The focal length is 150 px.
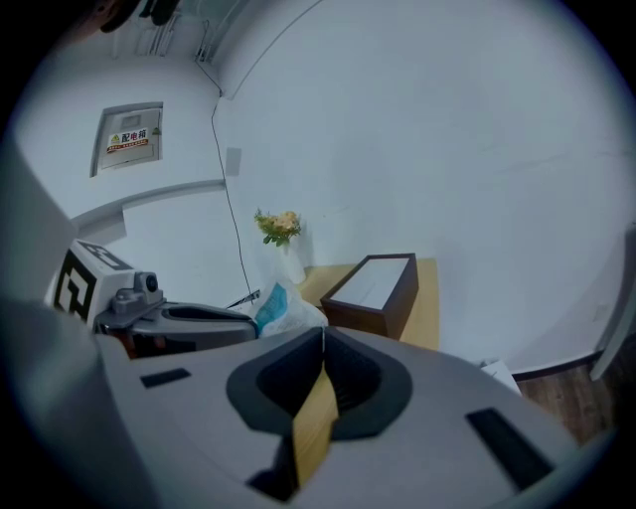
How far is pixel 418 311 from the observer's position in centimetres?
26.6

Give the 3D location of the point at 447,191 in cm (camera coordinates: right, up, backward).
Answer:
(36.8, 18.0, -33.9)

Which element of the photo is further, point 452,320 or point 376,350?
point 452,320

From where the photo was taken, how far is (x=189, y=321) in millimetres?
93

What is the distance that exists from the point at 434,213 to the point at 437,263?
164mm

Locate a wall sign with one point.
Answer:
(132,138)

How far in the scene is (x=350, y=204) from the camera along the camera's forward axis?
545mm

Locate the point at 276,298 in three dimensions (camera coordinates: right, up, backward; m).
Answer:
(-0.044, -0.046, -0.146)

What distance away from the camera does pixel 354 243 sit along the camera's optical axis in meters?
0.587

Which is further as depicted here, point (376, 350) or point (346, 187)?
point (346, 187)

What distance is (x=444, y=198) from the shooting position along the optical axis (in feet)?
1.151

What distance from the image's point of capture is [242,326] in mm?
113

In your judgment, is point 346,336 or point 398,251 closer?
point 346,336

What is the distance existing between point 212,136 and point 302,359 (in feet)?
4.388

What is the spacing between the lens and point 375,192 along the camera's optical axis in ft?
1.557

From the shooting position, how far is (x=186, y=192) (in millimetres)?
709

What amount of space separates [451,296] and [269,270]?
0.969 m

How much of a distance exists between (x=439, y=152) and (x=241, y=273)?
47.50 inches
